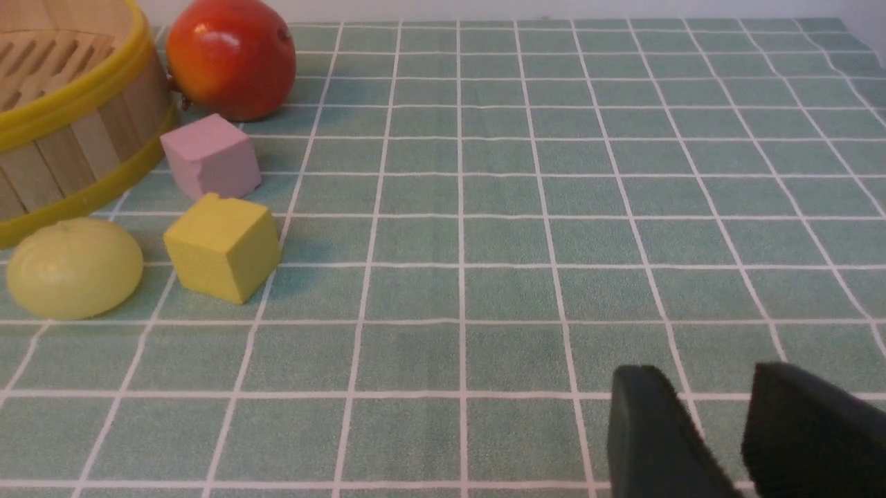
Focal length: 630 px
Check this for me: is the yellow cube @ x=223, y=246 wider than 0.9 inches? True or false?
true
In the wrist camera image, does the basket @ x=87, y=106 need to be moved right or left to be at the yellow cube @ x=223, y=246?
right
To get to the yellow cube @ x=223, y=246, what vertical direction in the photo does the basket @ x=87, y=106 need to move in?
down
